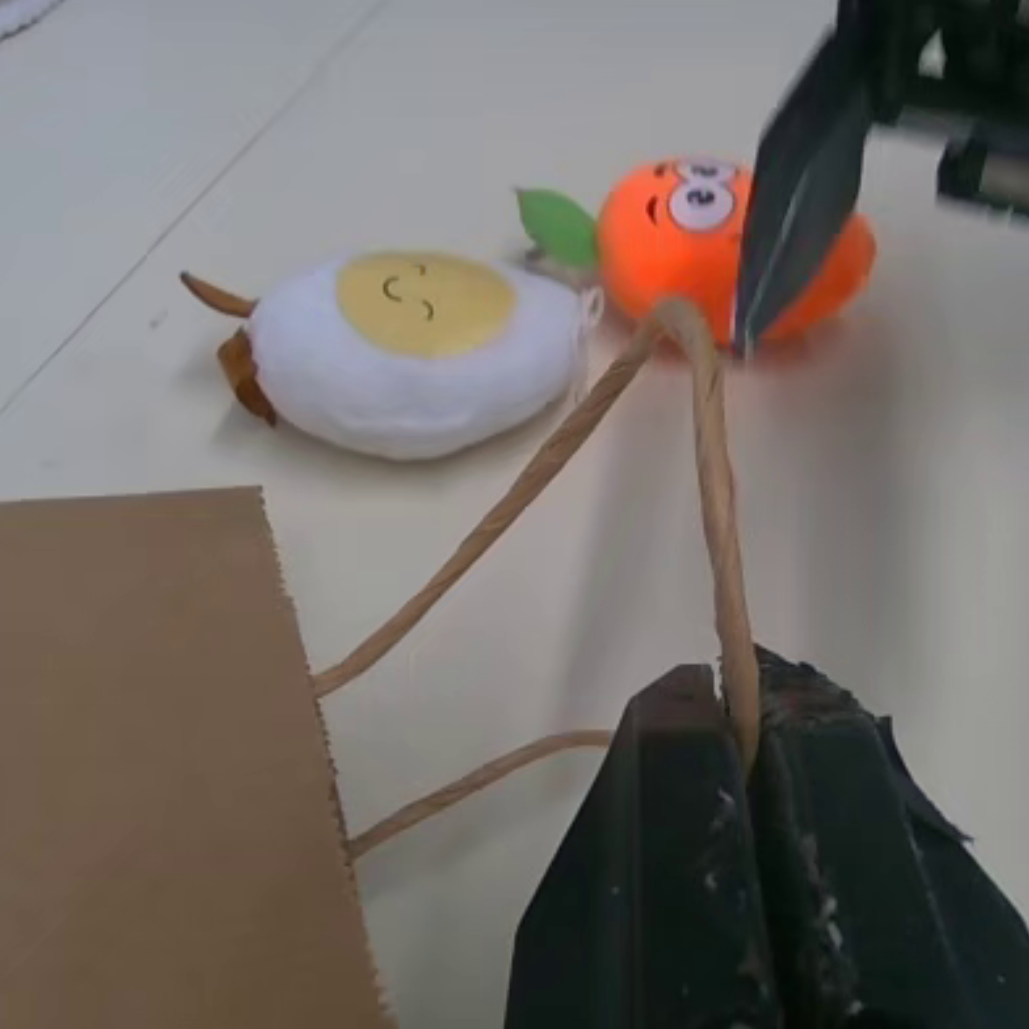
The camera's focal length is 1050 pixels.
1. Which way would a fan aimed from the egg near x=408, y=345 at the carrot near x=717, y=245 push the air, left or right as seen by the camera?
right
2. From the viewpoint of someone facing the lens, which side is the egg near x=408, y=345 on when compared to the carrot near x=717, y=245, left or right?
right
